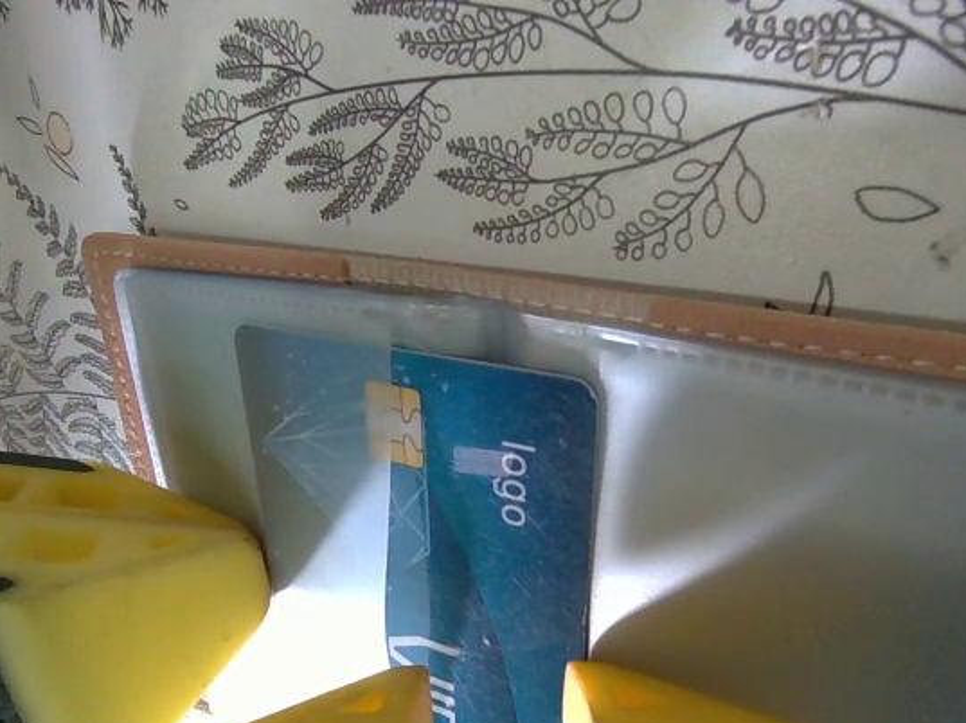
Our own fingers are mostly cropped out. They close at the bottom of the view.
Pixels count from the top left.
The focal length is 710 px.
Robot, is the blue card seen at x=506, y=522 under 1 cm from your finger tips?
no
